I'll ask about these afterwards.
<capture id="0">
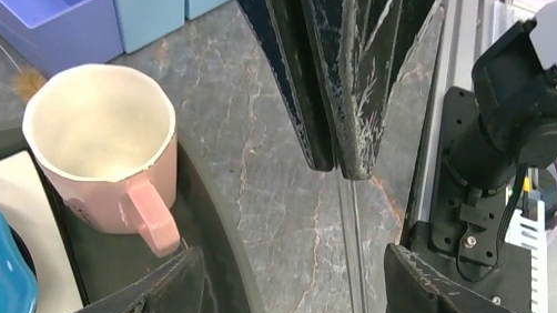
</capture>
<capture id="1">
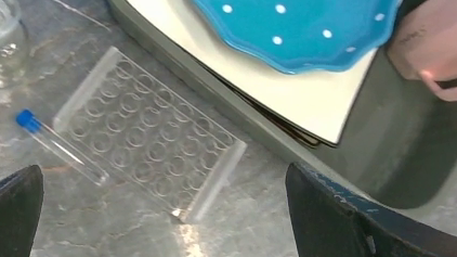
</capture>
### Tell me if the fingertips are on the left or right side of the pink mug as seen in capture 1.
left

